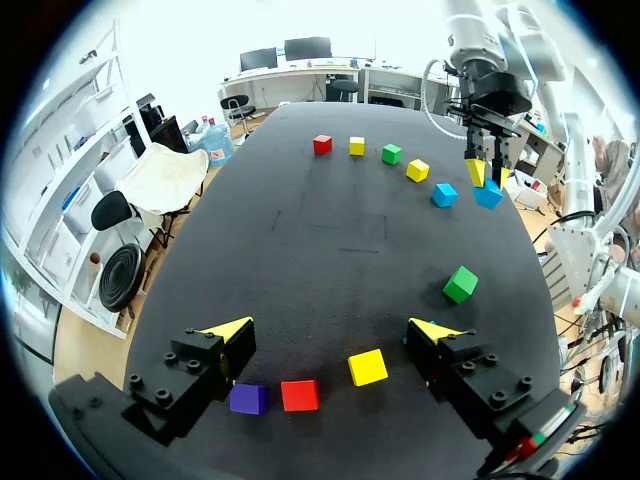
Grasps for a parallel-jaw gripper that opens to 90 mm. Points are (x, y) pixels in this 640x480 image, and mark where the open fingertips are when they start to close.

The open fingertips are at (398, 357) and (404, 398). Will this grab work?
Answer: No

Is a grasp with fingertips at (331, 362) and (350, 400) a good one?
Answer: No

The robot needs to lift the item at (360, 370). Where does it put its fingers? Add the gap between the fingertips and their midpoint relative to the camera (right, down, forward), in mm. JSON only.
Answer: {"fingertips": [[339, 375], [389, 360]], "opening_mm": 53, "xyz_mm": [36, 126, 185]}

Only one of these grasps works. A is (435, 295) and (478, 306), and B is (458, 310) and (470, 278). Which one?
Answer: B

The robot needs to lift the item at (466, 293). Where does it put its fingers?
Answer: [[433, 283], [478, 292]]

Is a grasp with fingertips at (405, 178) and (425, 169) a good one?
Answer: Yes

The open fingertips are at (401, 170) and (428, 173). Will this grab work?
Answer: Yes

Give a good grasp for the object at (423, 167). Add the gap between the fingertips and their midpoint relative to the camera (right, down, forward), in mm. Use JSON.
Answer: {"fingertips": [[406, 179], [431, 173]], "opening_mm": 70, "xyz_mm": [173, -132, 367]}

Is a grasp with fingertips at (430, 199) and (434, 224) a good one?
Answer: No

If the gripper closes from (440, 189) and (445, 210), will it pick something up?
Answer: Yes

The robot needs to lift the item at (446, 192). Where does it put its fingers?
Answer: [[431, 189], [444, 210]]

